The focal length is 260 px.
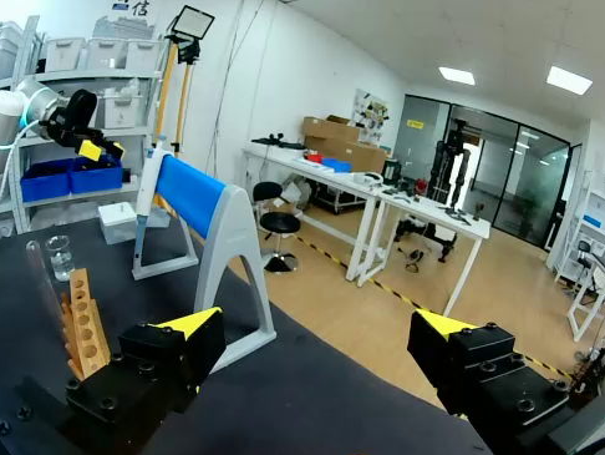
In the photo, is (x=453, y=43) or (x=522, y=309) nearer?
(x=522, y=309)

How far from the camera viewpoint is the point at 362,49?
361.2cm

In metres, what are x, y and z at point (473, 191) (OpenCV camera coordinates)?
(3.535, -0.733, 4.581)

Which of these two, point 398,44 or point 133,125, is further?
point 398,44

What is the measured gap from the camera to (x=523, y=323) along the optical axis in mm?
1602

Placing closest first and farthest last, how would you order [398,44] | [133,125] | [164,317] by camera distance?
1. [164,317]
2. [133,125]
3. [398,44]

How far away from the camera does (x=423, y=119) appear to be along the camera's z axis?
506.5 cm

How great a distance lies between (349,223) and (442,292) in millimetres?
1501

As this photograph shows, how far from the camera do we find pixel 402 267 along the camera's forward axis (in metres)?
2.390

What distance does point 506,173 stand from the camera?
4.019m

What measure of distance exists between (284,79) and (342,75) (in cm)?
121.5

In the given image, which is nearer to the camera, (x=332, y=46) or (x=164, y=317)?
(x=164, y=317)

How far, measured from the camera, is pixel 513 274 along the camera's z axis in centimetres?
249.9

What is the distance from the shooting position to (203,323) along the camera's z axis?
0.315 ft

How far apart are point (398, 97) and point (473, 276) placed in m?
4.343

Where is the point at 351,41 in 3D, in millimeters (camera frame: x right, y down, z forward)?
(737, -2947, 3370)

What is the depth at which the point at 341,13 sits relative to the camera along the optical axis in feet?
7.854

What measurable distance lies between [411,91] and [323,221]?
4252mm

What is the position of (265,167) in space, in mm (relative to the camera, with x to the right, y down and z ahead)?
(-433, -694, 2995)

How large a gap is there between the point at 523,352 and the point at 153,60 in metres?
3.461

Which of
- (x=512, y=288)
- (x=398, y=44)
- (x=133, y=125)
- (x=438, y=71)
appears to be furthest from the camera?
(x=438, y=71)

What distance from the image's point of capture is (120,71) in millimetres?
1222

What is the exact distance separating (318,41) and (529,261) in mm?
4596
